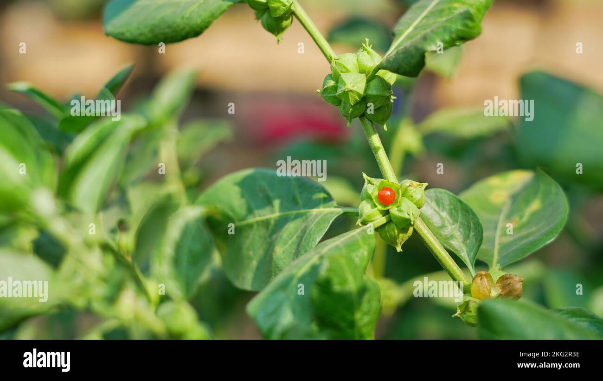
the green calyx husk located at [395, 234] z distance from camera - 33 cm.
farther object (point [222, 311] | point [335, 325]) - Point [222, 311].
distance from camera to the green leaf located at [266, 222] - 37 cm.
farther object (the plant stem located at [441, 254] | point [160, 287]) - Point [160, 287].
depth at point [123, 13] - 37 cm.
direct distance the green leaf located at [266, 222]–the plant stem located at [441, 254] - 8 cm.
